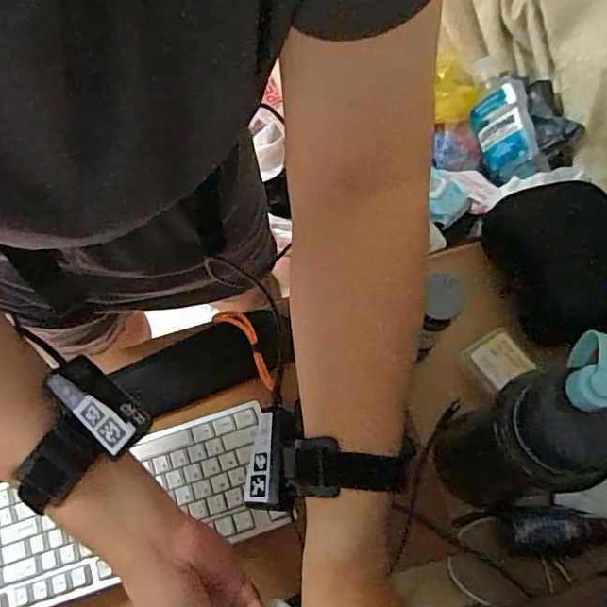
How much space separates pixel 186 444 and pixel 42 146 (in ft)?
1.135

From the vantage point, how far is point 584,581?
0.475m

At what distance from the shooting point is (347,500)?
1.047 ft

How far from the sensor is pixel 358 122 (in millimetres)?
322

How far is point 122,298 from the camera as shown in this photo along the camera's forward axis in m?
0.594

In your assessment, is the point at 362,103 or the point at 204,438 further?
the point at 204,438

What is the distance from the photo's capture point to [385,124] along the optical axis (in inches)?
12.73

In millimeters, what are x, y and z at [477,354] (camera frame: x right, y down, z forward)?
(182, 58, 601)

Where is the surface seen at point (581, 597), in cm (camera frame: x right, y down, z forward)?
(23.6, 25.4, 46.9)

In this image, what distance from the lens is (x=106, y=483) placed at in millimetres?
335

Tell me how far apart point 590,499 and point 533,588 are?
11.7 cm

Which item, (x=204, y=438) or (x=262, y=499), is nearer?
(x=262, y=499)

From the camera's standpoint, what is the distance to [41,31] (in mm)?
243

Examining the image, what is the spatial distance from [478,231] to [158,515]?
0.509 m

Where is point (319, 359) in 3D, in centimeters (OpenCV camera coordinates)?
(0.8, 3.6, 34.3)

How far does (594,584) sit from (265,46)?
19.32 inches

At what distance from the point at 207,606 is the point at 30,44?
0.342 meters

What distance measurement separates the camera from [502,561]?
52.0 cm

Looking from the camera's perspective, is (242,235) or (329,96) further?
(242,235)

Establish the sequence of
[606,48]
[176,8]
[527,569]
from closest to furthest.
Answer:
[176,8] < [527,569] < [606,48]

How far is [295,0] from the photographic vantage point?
276 millimetres

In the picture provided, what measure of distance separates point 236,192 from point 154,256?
0.123 meters

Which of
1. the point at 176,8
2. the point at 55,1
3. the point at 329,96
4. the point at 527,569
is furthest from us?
the point at 527,569
